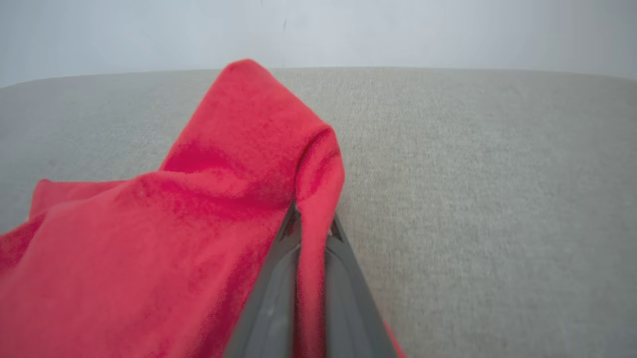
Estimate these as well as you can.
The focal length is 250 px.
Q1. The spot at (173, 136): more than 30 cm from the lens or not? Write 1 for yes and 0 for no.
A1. 0

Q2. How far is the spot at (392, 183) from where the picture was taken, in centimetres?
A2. 15.7 cm

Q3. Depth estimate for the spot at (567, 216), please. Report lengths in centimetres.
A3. 13.2 cm

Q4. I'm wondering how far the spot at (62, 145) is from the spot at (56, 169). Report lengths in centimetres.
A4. 4.2 cm

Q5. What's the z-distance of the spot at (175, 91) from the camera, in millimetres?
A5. 282 mm

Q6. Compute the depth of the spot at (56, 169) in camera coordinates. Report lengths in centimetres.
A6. 20.5 cm

